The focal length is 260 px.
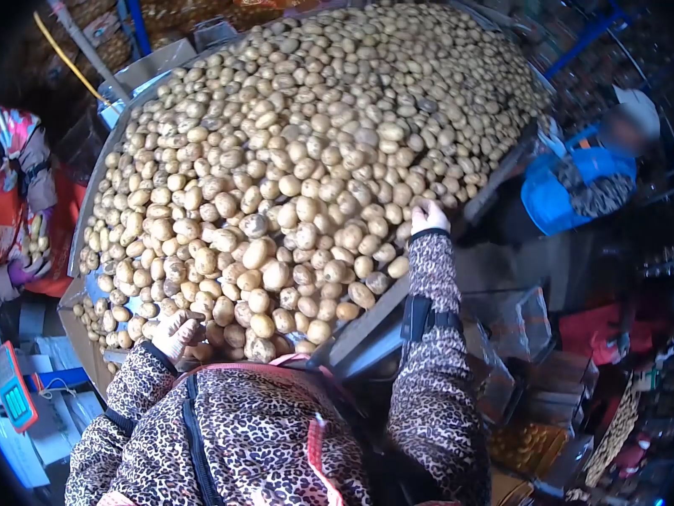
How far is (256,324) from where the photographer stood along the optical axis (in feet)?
1.527

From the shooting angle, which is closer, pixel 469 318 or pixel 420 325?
pixel 420 325

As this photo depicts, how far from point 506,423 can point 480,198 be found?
0.797 m

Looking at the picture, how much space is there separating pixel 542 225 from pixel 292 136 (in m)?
1.045

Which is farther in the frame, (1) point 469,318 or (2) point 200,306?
(1) point 469,318

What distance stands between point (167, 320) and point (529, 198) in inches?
49.92

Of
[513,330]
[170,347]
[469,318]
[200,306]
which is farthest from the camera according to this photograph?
[513,330]

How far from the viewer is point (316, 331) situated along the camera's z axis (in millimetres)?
513

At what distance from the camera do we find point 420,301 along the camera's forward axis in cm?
36.9

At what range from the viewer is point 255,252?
0.492m

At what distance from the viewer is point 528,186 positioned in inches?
34.39

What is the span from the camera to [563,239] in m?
1.580

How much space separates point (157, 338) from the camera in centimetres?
32.3

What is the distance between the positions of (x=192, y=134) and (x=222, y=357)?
1.696 feet

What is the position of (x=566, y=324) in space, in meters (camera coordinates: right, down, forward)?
(1.526, 0.477, 1.168)

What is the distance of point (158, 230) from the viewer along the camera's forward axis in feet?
1.516

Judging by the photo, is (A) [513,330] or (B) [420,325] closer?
(B) [420,325]

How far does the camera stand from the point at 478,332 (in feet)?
1.894

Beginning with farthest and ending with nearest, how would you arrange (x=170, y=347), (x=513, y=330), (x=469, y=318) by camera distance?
(x=513, y=330) > (x=469, y=318) > (x=170, y=347)

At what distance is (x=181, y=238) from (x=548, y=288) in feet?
7.955

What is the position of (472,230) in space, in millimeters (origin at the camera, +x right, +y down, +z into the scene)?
(803, -137, 1395)

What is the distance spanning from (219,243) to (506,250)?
69.32 inches

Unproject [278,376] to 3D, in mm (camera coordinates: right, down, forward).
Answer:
(-99, 205, 390)
